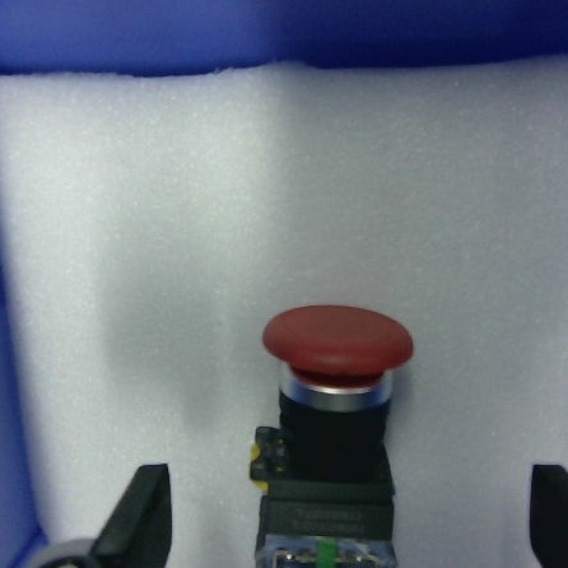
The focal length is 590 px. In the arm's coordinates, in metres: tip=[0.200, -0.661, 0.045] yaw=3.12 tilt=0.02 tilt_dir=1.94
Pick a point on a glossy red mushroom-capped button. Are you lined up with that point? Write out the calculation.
Glossy red mushroom-capped button: at (327, 341)
Spot straight below the gripper: (356, 476)
Error right in the image ≈ -0.007 m
Error up in the image ≈ 0.041 m
Image right, in the arm's axes = (cos(yaw), sin(yaw)) = (cos(3.12), sin(3.12)) = (-1.000, 0.022)
Image up, in the arm's axes = (-sin(yaw), cos(yaw)) = (-0.022, -1.000)
Move = error right × image right + error up × image up = -0.007 × (-1.000, 0.022) + 0.041 × (-0.022, -1.000) = (0.006, -0.041) m
Target = tip + move = (0.200, -0.661) + (0.006, -0.041) = (0.206, -0.702) m
Length of the move = √(0.006² + (-0.041)²) = 0.041 m
Lined up (within 0.02 m)? 0.041 ≥ 0.02, so no
